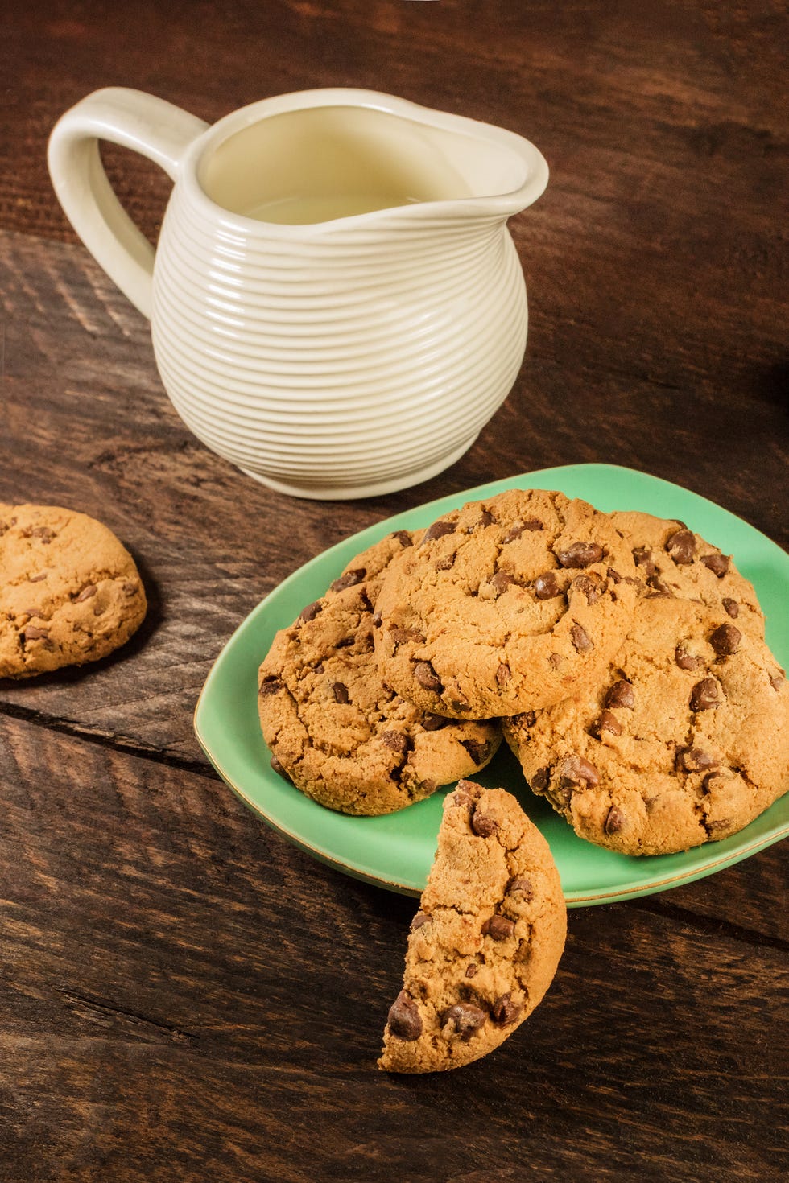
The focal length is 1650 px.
From the camera's point of view, is the pitcher handle located at (95,186) or the cookie on table located at (478,937) farther away?
pitcher handle
distance the pitcher handle located at (95,186) and the white ceramic pitcher located at (318,276)
[mm] Just the number.
90
Measure the cookie on table located at (478,937) to the point at (136,668), straight line. [mm] Just the number.
134
Is the camera closer to the point at (698,364) than to the white ceramic pitcher located at (318,276)? (yes/no)
no
Find the depth of the point at (184,152). [mm] Just the number.
425
Could you estimate how far the point at (136,668) is from the camera (mm)? Just the number.
444
